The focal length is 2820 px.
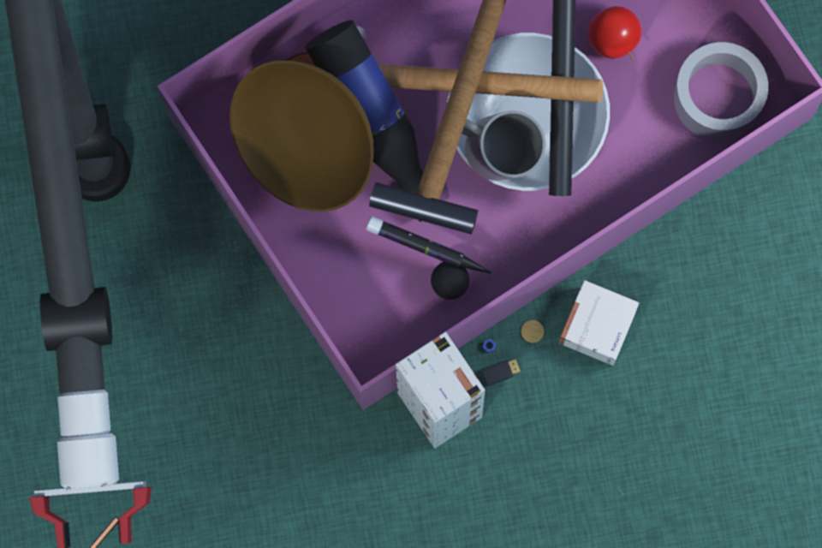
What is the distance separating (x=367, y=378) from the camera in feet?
10.125

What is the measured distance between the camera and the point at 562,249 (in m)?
3.114

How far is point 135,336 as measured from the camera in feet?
10.173

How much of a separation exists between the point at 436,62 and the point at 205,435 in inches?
19.36

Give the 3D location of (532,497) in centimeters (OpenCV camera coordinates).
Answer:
(13.2, 24.3, 306.1)

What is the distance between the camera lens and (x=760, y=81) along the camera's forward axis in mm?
3102

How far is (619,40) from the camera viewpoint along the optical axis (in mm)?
3106

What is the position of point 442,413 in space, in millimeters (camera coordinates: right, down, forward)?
(32, 143, 2893)

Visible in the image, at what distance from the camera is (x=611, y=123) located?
3143 millimetres

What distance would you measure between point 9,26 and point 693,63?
83.7cm

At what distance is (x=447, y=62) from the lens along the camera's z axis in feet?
10.363

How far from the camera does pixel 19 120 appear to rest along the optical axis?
315.2cm

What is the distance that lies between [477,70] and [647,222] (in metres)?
0.265

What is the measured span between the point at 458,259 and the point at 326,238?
15.8 cm
